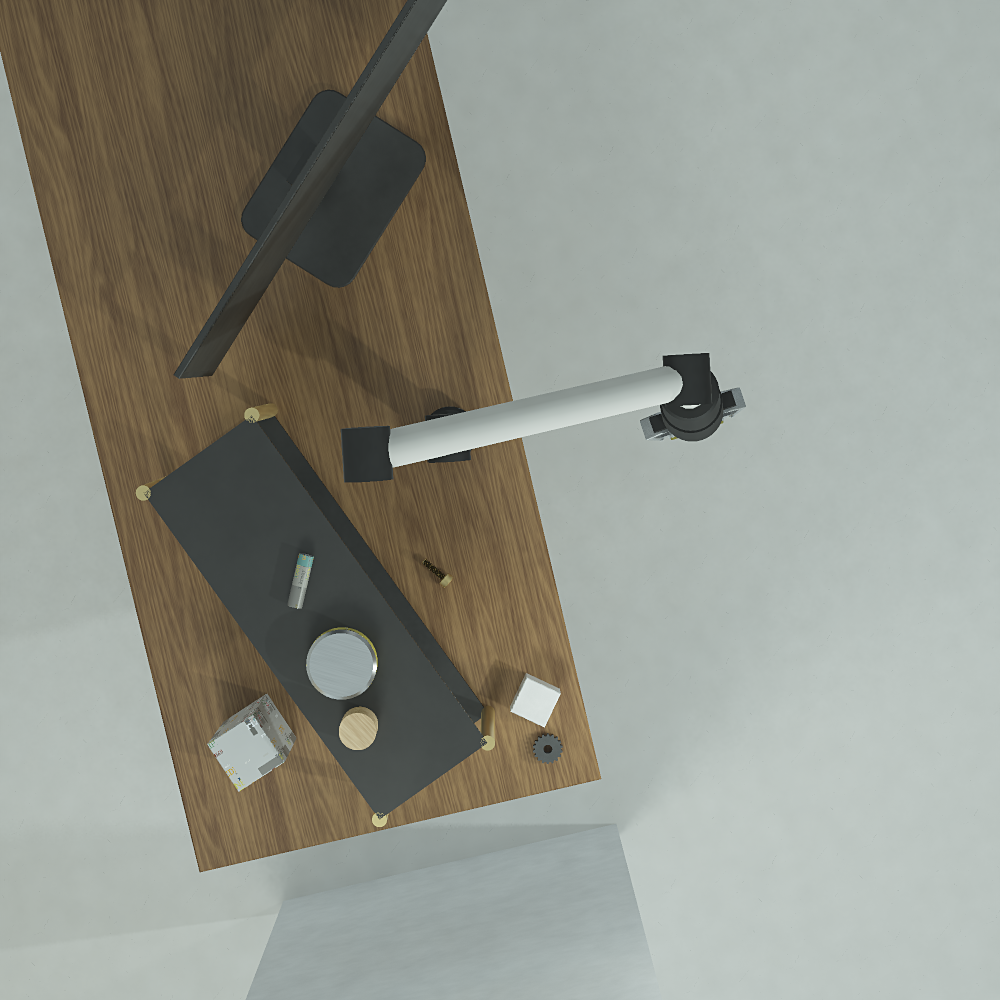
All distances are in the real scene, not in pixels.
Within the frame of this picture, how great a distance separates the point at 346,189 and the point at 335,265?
0.100m

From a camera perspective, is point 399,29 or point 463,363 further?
point 463,363

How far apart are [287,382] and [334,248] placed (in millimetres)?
186

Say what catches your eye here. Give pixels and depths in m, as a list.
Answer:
- cylinder (358,728): 3.131 m
- can (341,663): 3.148 m

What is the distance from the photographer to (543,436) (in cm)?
430.1

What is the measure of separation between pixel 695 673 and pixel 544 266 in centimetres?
71.6

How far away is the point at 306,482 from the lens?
3433mm

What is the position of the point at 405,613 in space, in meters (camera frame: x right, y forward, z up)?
(-0.124, 3.443, -0.149)

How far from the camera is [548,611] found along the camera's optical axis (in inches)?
135.93

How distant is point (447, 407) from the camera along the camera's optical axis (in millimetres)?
3405

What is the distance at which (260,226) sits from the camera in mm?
3413

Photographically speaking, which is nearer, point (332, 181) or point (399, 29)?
point (399, 29)

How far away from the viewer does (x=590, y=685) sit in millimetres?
4325

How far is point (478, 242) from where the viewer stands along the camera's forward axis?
14.051ft

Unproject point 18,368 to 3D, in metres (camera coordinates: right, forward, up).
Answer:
(-0.790, 4.293, 0.216)

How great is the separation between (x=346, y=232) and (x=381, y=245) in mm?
49

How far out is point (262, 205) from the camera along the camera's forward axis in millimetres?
3412

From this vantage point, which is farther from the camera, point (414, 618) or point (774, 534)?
point (774, 534)
